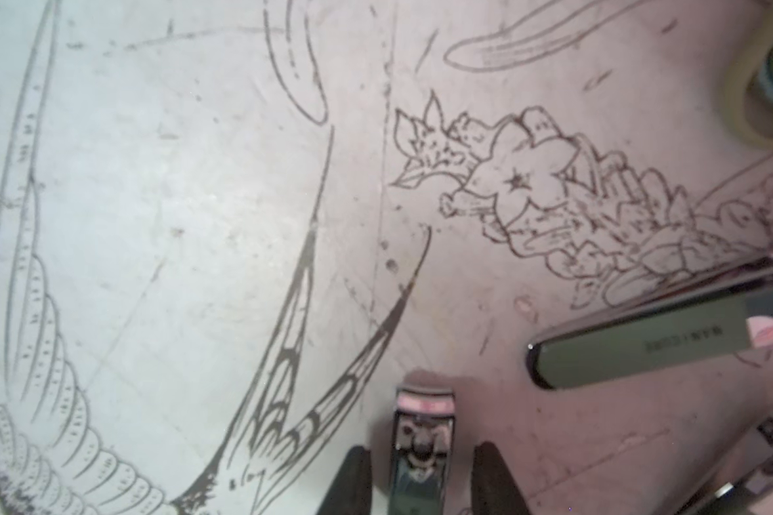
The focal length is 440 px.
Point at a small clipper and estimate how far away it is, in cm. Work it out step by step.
Location: (424, 407)
Edges: (390, 495), (444, 499)
Size in pixels = sqrt((444 - 390)^2 + (499 - 495)^2) = 54 px
Actual size: about 1.1 cm
Depth = focal length * actual size / size in pixels = 440 * 1.1 / 54 = 9.0 cm
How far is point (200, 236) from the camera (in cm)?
8.9
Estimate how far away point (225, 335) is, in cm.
9.4
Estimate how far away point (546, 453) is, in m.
0.098
